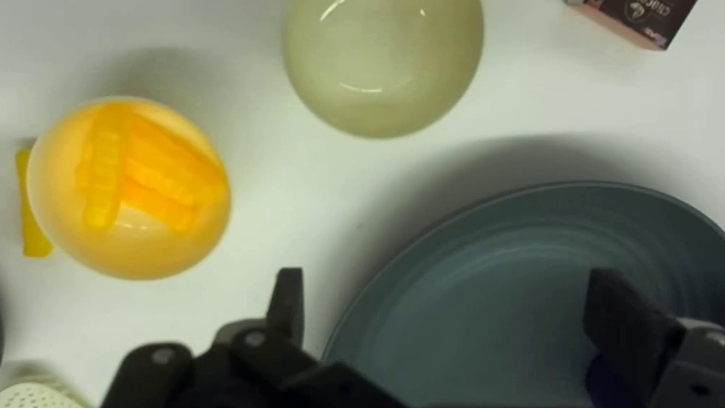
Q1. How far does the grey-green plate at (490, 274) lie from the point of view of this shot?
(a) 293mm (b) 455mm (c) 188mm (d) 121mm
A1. (a)

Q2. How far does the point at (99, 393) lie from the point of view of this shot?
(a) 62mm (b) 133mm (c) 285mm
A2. (c)

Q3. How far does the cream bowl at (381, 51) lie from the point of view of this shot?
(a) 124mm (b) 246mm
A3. (b)

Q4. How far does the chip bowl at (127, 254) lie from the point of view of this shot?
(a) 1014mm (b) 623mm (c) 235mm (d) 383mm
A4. (c)

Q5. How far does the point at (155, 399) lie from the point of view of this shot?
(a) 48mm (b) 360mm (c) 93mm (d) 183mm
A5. (c)

